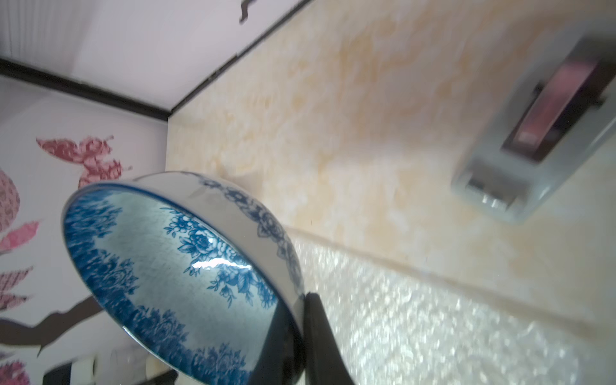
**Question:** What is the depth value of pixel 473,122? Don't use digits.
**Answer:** nineteen centimetres

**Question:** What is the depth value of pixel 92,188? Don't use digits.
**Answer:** eight centimetres

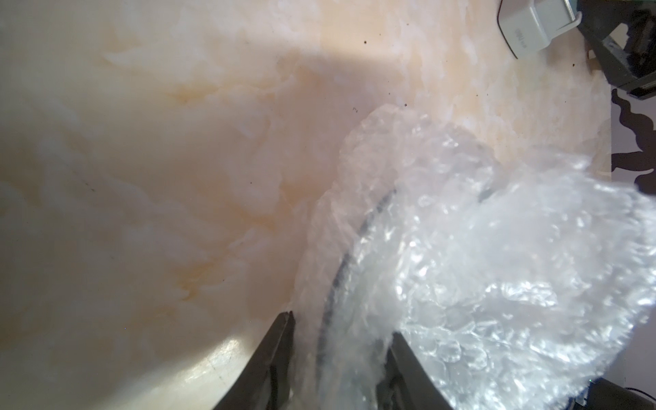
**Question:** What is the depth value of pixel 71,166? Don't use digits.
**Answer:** eight centimetres

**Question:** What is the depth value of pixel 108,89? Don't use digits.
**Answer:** eight centimetres

